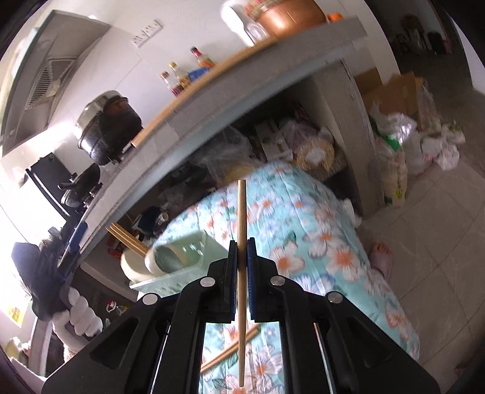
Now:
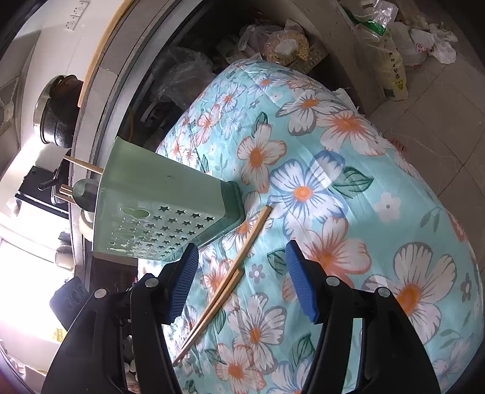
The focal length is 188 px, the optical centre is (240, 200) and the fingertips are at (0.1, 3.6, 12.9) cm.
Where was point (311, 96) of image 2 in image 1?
[328, 231]
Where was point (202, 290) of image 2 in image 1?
[219, 338]
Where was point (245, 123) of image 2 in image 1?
[279, 234]
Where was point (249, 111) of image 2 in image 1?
[283, 227]
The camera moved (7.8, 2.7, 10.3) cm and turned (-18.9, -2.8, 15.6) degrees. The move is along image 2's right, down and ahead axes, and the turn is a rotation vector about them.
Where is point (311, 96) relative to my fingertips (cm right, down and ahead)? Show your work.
In image 1: (328, 231)
Lens distortion: too large to triangulate
Depth ≈ 16.3 cm
Right of the camera ≈ 7.4 cm
Down from the camera ≈ -10.8 cm
Offset = (right, down, depth) - fingertips = (7.4, -10.8, 16.3) - (0.1, 3.6, 12.9) = (7.3, -14.4, 3.4) cm
Is that point where the fingertips would close? no
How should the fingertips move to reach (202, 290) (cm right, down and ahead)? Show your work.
In image 1: (219, 338)
Lens distortion: too large to triangulate
Depth ≈ 20.8 cm
Right of the camera ≈ -4.8 cm
Down from the camera ≈ 11.1 cm
Offset = (right, down, depth) - fingertips = (-4.8, 11.1, 20.8) - (0.1, 3.6, 12.9) = (-4.9, 7.5, 7.9) cm
Is that point where the fingertips would close? no
